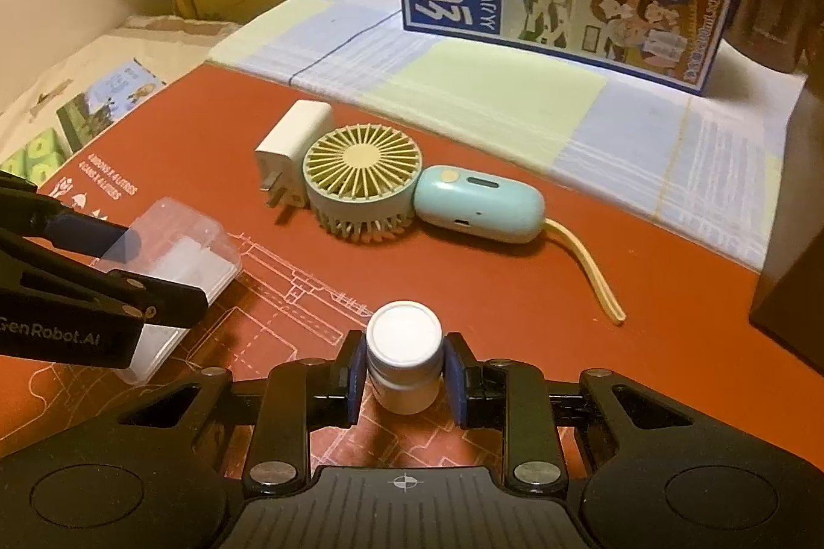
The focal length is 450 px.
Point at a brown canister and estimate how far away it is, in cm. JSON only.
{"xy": [765, 34], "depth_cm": 33.0}
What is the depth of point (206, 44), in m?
1.02
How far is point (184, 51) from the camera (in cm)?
100.6
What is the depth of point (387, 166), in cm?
22.8
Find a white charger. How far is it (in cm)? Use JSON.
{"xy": [279, 153], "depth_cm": 23.1}
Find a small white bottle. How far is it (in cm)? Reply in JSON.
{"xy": [404, 333], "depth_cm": 12.4}
